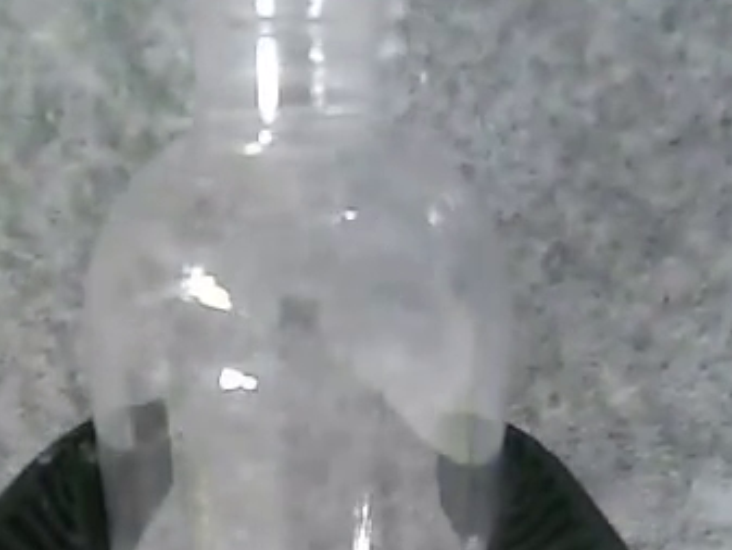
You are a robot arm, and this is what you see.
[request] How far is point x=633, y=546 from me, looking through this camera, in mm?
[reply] Around 152 millimeters
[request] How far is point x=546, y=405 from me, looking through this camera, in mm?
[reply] Around 142 millimeters
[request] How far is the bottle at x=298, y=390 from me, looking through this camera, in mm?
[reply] Around 125 millimeters
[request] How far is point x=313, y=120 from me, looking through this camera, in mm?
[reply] Around 115 millimeters
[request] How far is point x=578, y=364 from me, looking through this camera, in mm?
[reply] Around 139 millimeters
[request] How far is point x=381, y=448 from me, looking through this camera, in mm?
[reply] Around 129 millimeters
